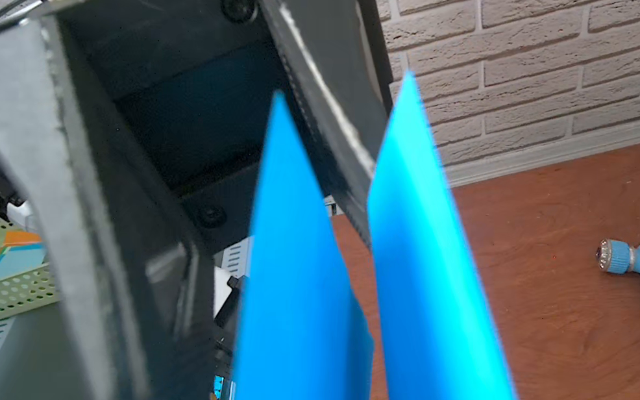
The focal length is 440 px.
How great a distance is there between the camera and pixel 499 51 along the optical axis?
61.5 centimetres

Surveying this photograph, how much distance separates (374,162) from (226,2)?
0.055 meters

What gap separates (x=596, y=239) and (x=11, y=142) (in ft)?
2.041

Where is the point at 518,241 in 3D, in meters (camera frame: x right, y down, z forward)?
(0.277, 0.053, 0.570)

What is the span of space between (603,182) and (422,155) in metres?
0.664

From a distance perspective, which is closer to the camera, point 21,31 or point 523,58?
point 21,31

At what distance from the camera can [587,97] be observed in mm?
657

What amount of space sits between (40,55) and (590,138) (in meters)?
0.804

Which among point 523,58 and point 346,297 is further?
point 523,58

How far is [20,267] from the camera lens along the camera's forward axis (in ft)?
2.778

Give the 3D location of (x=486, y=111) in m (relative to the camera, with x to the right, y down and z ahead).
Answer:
(0.276, -0.137, 0.683)

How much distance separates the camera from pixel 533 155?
0.701m

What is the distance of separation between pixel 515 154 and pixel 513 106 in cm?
8.5

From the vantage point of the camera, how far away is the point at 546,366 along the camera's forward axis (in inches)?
17.94

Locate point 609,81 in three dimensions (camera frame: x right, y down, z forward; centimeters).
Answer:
(46.9, -18.0, 63.8)

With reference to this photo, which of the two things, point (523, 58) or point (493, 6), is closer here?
point (493, 6)

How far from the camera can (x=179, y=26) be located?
0.103 metres

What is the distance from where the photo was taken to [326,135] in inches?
3.15

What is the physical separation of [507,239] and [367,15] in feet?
1.816

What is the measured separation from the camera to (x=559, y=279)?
515 millimetres

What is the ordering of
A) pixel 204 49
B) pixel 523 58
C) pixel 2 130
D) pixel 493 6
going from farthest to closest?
1. pixel 523 58
2. pixel 493 6
3. pixel 204 49
4. pixel 2 130

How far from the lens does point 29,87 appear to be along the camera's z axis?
0.266 ft

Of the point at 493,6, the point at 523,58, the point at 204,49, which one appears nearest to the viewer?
the point at 204,49
